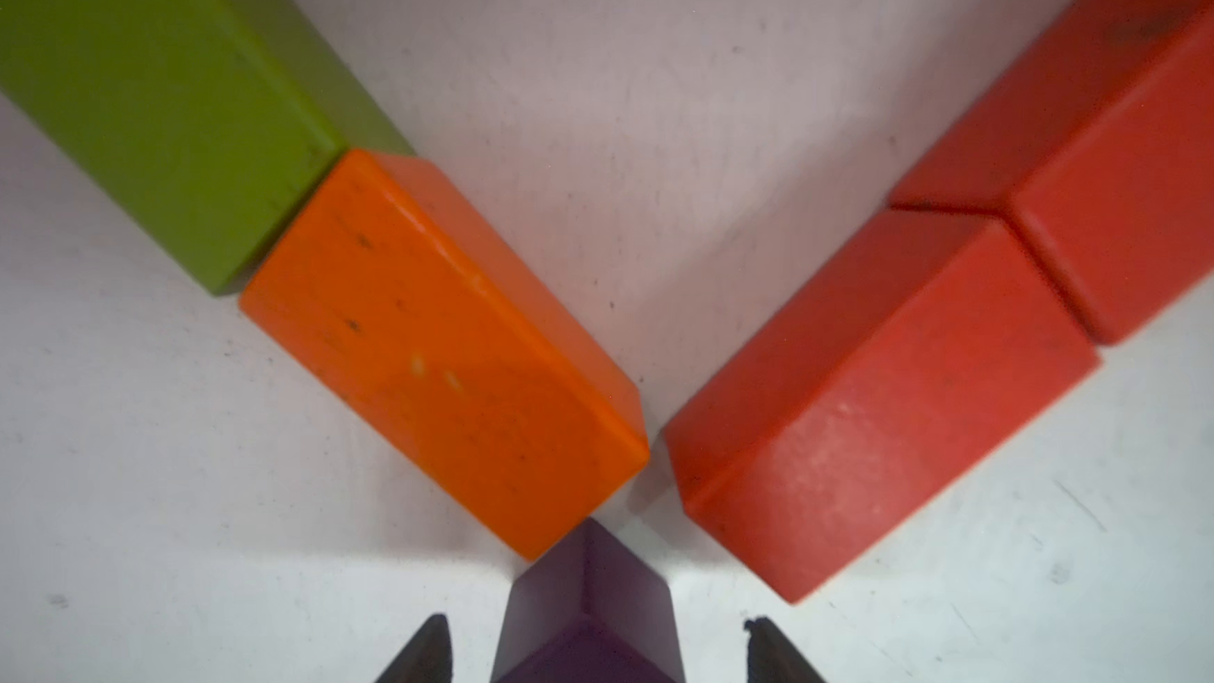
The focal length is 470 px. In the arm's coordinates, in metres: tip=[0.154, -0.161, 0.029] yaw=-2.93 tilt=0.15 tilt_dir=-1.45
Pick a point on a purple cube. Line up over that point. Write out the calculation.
Purple cube: at (587, 670)
Spot straight below the gripper: (592, 642)
Error right in the image ≈ -0.002 m
Error up in the image ≈ 0.002 m
Image right, in the arm's axes = (cos(yaw), sin(yaw)) = (cos(-2.93), sin(-2.93)) = (-0.978, -0.210)
Image up, in the arm's axes = (-sin(yaw), cos(yaw)) = (0.210, -0.978)
Move = error right × image right + error up × image up = -0.002 × (-0.978, -0.210) + 0.002 × (0.210, -0.978) = (0.002, -0.002) m
Goal = tip + move = (0.154, -0.161) + (0.002, -0.002) = (0.156, -0.163) m
Distance to move = √(0.002² + (-0.002)²) = 0.003 m
Already lined up (within 0.02 m)? 0.003 < 0.02, so yes
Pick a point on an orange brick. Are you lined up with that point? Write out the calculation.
Orange brick: at (392, 291)
Spot straight below the gripper: (592, 642)
Error right in the image ≈ -0.028 m
Error up in the image ≈ 0.068 m
Image right, in the arm's axes = (cos(yaw), sin(yaw)) = (cos(-2.93), sin(-2.93)) = (-0.978, -0.210)
Image up, in the arm's axes = (-sin(yaw), cos(yaw)) = (0.210, -0.978)
Move = error right × image right + error up × image up = -0.028 × (-0.978, -0.210) + 0.068 × (0.210, -0.978) = (0.042, -0.061) m
Goal = tip + move = (0.154, -0.161) + (0.042, -0.061) = (0.196, -0.222) m
Distance to move = √(0.042² + (-0.061)²) = 0.074 m
Lined up (within 0.02 m)? 0.074 ≥ 0.02, so no
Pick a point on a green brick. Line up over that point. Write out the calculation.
Green brick: at (174, 70)
Spot straight below the gripper: (592, 642)
Error right in the image ≈ -0.051 m
Error up in the image ≈ 0.094 m
Image right, in the arm's axes = (cos(yaw), sin(yaw)) = (cos(-2.93), sin(-2.93)) = (-0.978, -0.210)
Image up, in the arm's axes = (-sin(yaw), cos(yaw)) = (0.210, -0.978)
Move = error right × image right + error up × image up = -0.051 × (-0.978, -0.210) + 0.094 × (0.210, -0.978) = (0.070, -0.081) m
Goal = tip + move = (0.154, -0.161) + (0.070, -0.081) = (0.224, -0.242) m
Distance to move = √(0.070² + (-0.081)²) = 0.107 m
Already lined up (within 0.02 m)? 0.107 ≥ 0.02, so no
